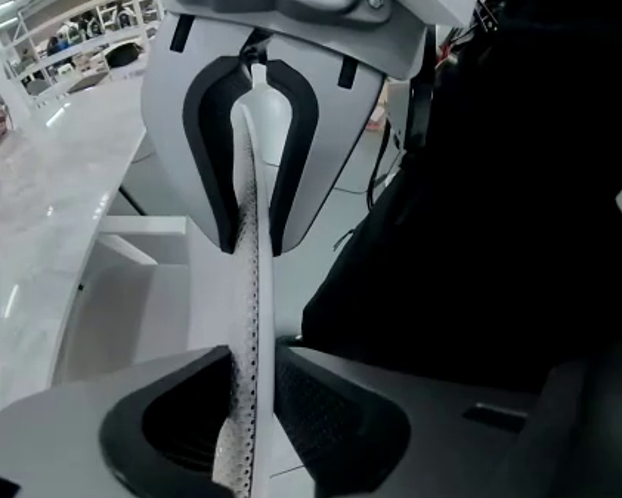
| proximity winner the spot at 114,207 vs the spot at 55,322 | the spot at 55,322 |
| range to the spot at 139,101 | 40.9 cm |
| distance between the spot at 50,185 and the spot at 179,204 | 93.1 cm |
| camera range to the spot at 179,204 | 112.0 cm |
| camera-to-spot at 53,257 distance | 18.6 cm |
| the spot at 50,185 farther than the spot at 62,272 by | 5.3 cm |
| estimated 3D distance, the spot at 55,322 to the spot at 53,257 | 10.6 cm |
